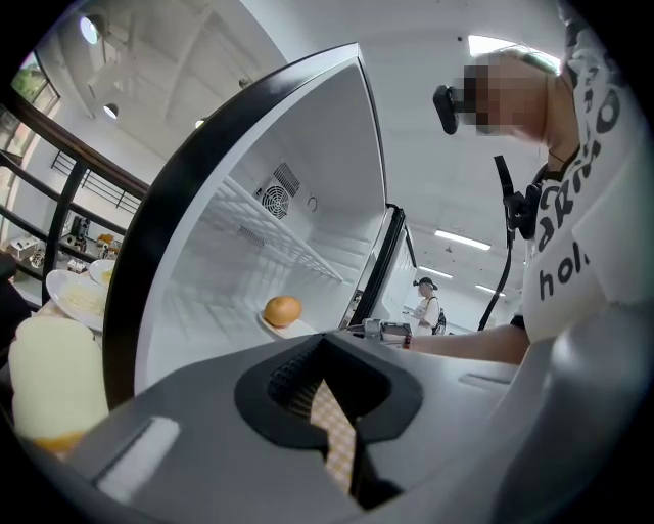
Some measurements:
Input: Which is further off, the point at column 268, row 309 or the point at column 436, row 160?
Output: The point at column 436, row 160.
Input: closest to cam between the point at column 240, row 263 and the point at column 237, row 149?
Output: The point at column 237, row 149.
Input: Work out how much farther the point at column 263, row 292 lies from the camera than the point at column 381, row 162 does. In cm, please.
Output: 12.3 cm.
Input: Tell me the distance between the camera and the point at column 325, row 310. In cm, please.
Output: 39.6 cm.
